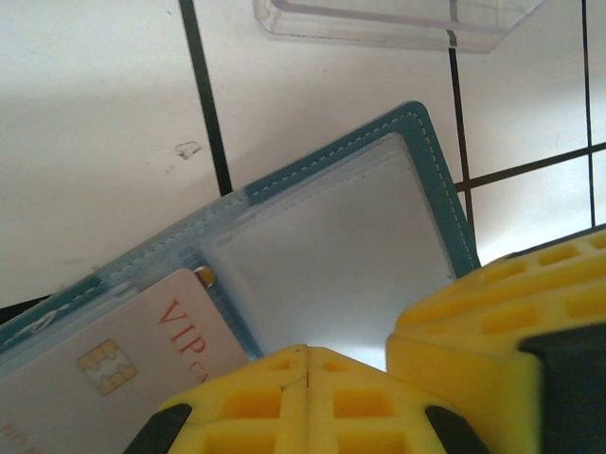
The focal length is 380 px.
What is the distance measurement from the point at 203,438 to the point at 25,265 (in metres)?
0.060

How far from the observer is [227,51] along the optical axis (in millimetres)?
103

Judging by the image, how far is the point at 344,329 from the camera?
12.0 centimetres

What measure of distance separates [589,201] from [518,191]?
0.065m

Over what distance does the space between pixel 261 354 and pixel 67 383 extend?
0.156 ft

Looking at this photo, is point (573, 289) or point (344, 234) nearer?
point (573, 289)

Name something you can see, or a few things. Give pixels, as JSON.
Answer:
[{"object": "clear plastic tray", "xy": [398, 19]}]

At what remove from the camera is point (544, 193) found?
18.0 cm

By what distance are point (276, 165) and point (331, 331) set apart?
54mm

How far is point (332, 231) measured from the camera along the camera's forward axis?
115 mm

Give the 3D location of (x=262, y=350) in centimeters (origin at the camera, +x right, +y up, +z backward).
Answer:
(-1.1, -3.5, -10.7)

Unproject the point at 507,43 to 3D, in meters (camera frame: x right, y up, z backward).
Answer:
(0.089, 0.080, -0.160)

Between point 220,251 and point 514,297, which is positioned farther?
point 220,251

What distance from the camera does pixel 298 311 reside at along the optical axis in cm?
11.2

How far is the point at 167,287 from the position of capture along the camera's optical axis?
0.090m

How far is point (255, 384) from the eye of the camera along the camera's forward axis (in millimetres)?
71

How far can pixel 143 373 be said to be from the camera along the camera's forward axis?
0.088m

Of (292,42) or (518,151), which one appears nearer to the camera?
(292,42)
